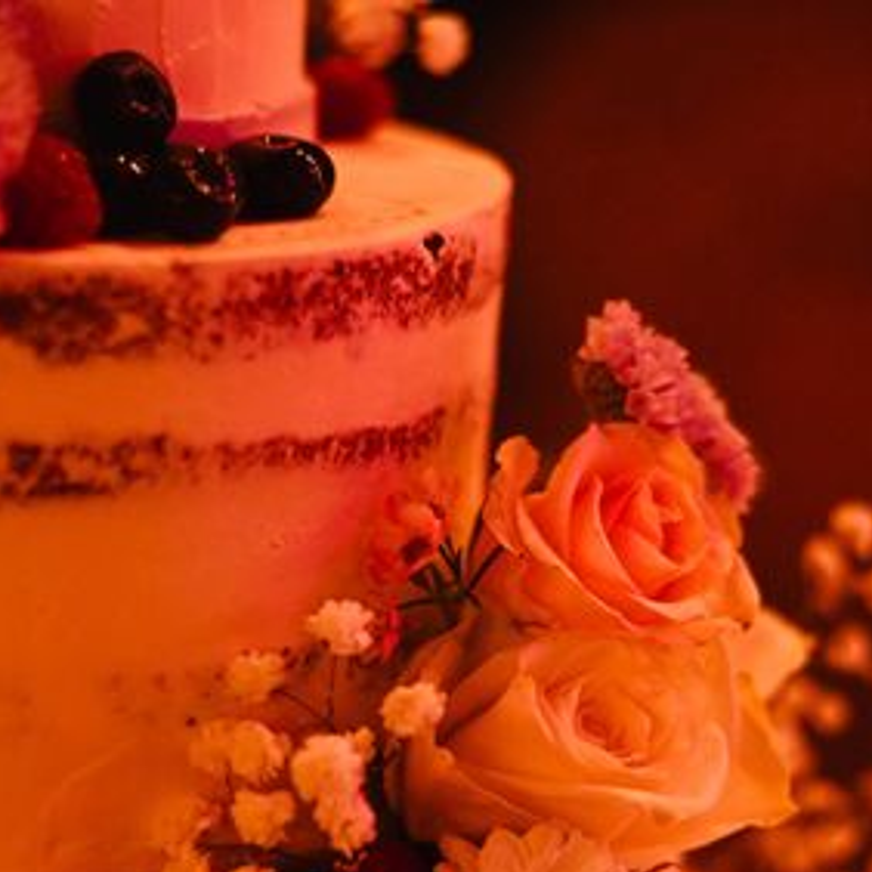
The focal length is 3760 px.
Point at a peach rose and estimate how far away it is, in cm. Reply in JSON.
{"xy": [592, 743], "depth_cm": 52.3}
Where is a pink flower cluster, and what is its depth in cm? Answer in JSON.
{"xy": [669, 397], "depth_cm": 53.4}
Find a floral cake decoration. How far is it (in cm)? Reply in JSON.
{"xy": [545, 737], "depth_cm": 51.7}
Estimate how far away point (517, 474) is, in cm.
53.2
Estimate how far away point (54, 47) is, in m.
0.512
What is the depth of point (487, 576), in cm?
53.8
